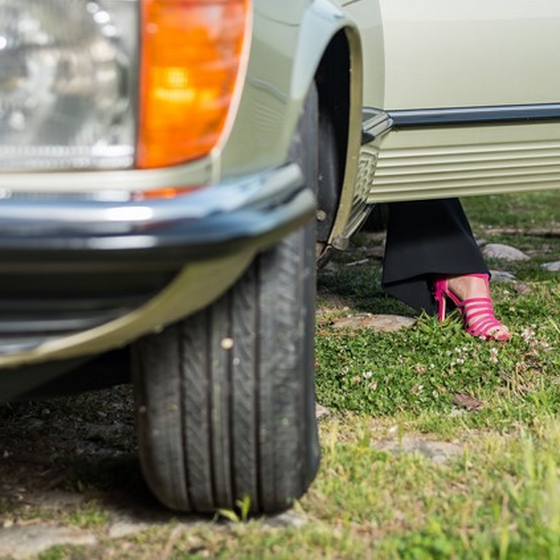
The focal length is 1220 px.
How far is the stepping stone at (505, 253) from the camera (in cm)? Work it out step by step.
Opposite edges: (481, 250), (529, 257)
Real span ≈ 18.6 cm
Apparent span = √((529 − 481)² + (257 − 250)²) = 49 px
Depth = focal length × real span ÷ apparent span = 1220 × 18.6 ÷ 49 = 463.1 cm
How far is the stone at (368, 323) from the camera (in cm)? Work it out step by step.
Opposite edges: (335, 320), (413, 324)
Real span ≈ 23.4 cm
Apparent span = √((413 − 335)² + (324 − 320)²) = 78 px
Depth = focal length × real span ÷ apparent span = 1220 × 23.4 ÷ 78 = 366.0 cm
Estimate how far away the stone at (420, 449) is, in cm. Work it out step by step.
Opposite edges: (377, 443), (460, 456)
Real span ≈ 17.2 cm
Apparent span = √((460 − 377)² + (456 − 443)²) = 84 px
Depth = focal length × real span ÷ apparent span = 1220 × 17.2 ÷ 84 = 249.8 cm
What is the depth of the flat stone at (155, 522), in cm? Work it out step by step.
Opposite edges: (107, 527), (207, 522)
Real span ≈ 17.8 cm
Apparent span = √((207 − 107)² + (527 − 522)²) = 100 px
Depth = focal length × real span ÷ apparent span = 1220 × 17.8 ÷ 100 = 217.2 cm
